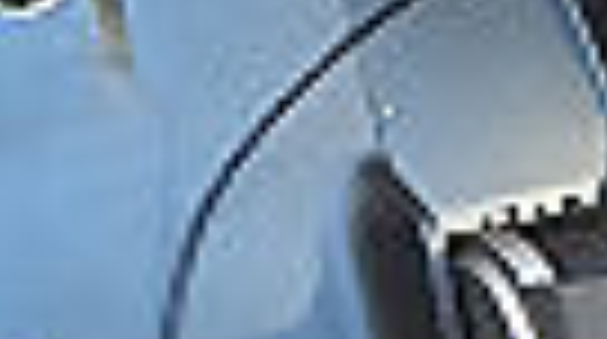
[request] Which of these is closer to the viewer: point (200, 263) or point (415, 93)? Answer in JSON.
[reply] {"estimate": "point (200, 263)"}
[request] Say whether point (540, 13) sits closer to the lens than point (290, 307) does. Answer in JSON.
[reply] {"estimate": false}
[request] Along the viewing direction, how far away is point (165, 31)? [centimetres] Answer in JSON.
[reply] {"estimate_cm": 43.2}
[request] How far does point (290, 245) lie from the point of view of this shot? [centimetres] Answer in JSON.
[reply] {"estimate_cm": 41.4}
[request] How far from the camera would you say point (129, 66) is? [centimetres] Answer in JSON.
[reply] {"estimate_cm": 42.2}
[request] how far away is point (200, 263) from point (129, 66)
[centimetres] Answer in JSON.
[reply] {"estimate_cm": 10.8}
